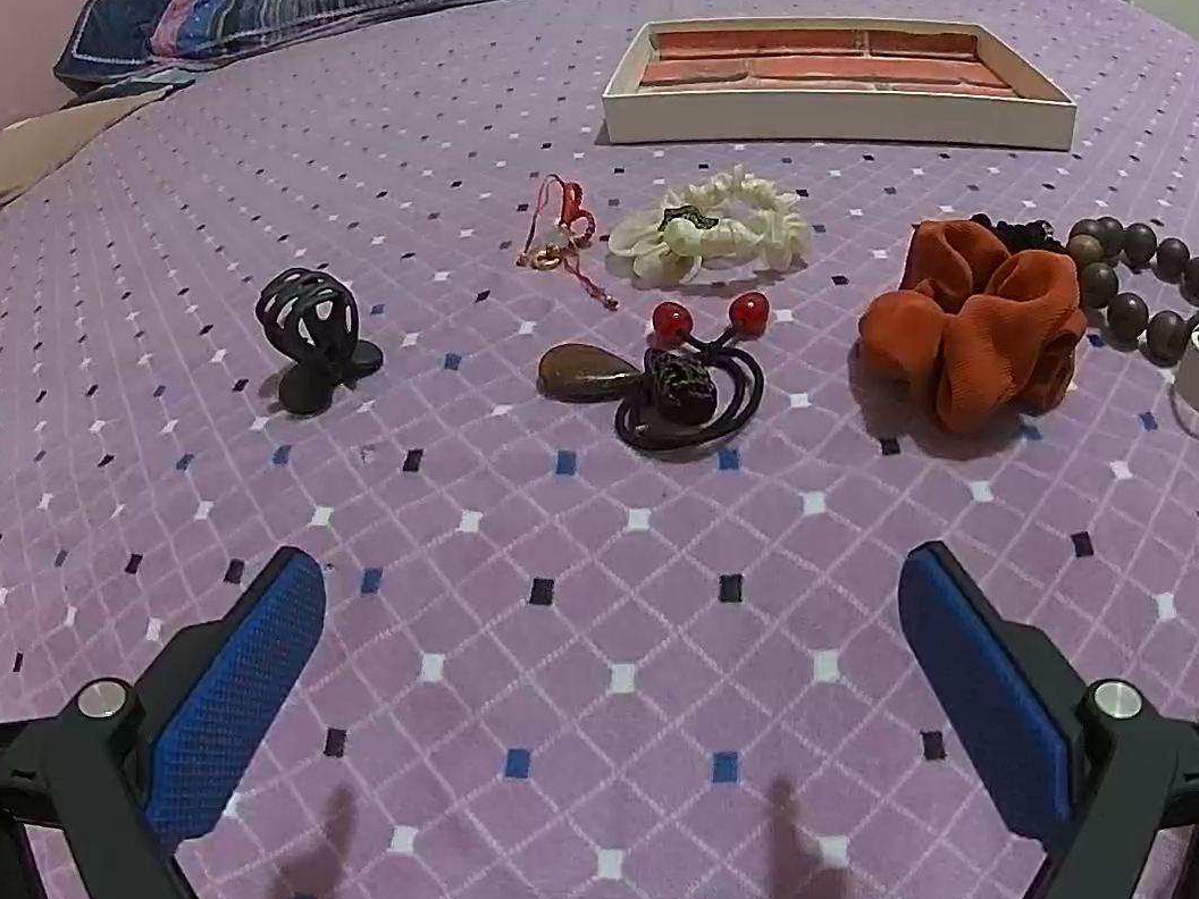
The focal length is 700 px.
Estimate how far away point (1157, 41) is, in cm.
66.7
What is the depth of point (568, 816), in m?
0.14
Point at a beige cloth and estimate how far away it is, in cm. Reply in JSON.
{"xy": [61, 137], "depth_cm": 87.8}
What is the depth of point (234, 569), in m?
0.20
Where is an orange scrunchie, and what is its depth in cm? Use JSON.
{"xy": [982, 327], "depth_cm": 19.3}
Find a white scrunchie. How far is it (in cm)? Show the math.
Pixel: (768, 229)
Edge pixels: (609, 238), (799, 214)
Apparent size = √((799 − 609)² + (238 − 214)²) = 192 px
Actual size ≈ 8.9 cm
Distance from the camera = focal length × actual size / apparent size = 700 × 8.9 / 192 = 32.4 cm
